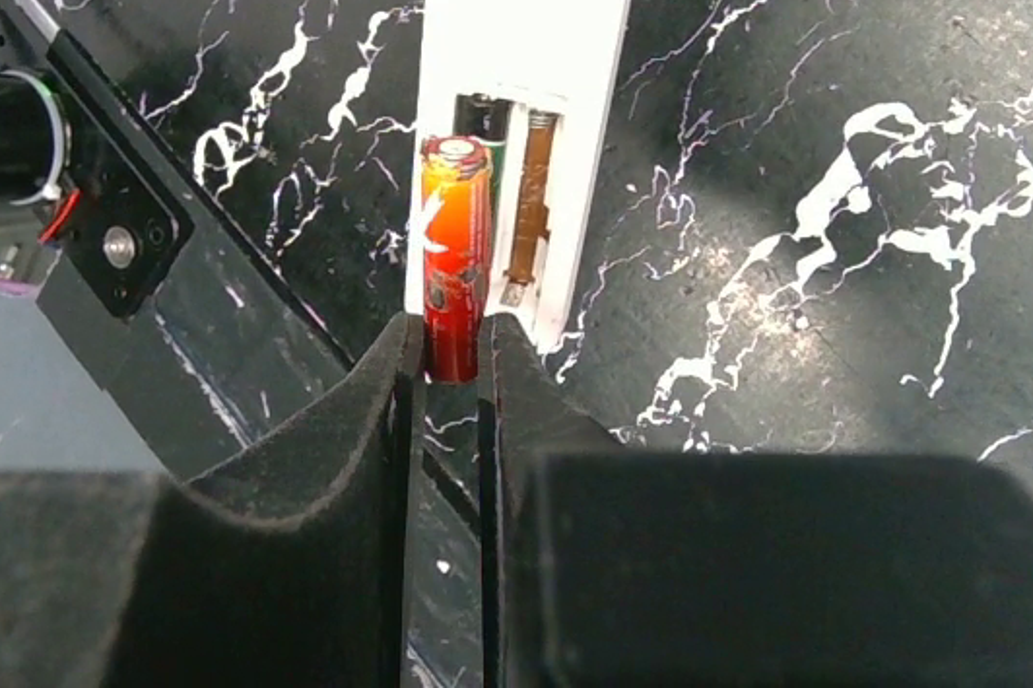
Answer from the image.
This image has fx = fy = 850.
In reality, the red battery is 0.011 m wide.
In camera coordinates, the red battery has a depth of 0.129 m.
